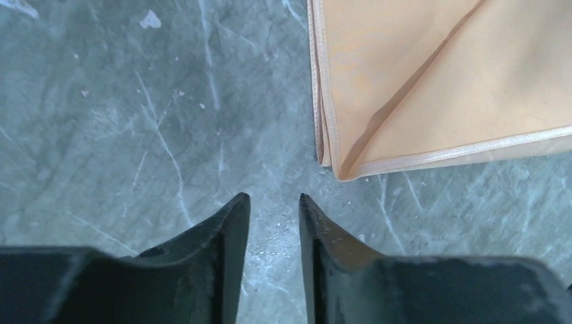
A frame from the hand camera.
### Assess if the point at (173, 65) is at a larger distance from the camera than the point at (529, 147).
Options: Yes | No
No

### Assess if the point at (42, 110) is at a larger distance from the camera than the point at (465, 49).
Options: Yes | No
No

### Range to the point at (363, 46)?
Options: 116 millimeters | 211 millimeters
211 millimeters

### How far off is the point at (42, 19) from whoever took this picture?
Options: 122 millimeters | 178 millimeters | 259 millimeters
178 millimeters

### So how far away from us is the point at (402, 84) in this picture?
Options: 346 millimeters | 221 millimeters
221 millimeters

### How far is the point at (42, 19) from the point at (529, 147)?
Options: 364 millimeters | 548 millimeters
364 millimeters

